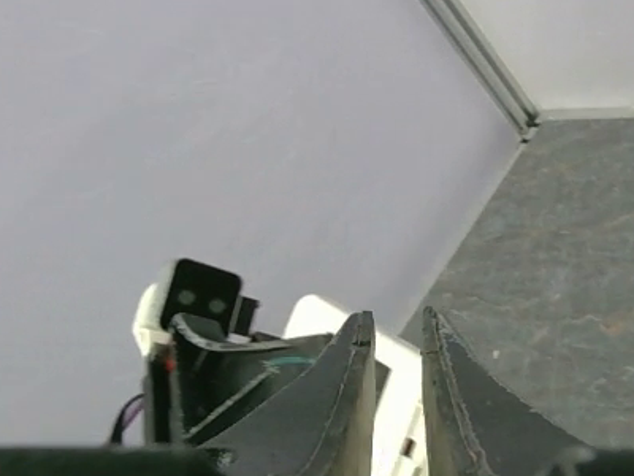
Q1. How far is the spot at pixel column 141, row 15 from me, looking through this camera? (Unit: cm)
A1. The camera is 70.3cm from the spot at pixel column 141, row 15.

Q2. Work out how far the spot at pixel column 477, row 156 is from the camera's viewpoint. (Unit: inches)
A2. Maybe 36.7in.

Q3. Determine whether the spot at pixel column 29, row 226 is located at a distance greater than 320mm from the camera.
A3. yes

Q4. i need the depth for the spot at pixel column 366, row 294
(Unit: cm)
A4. Estimated at 87.3cm.

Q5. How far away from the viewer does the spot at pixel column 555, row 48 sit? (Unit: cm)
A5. Depth: 80.5cm.

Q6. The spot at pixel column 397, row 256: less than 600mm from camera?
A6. no

